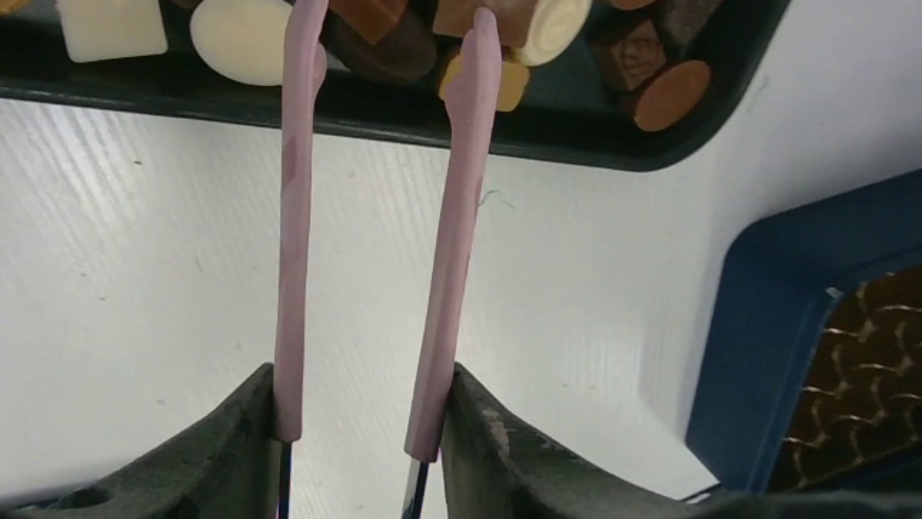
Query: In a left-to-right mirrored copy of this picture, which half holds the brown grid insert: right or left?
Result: left
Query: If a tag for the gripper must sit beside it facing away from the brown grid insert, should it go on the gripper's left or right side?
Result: left
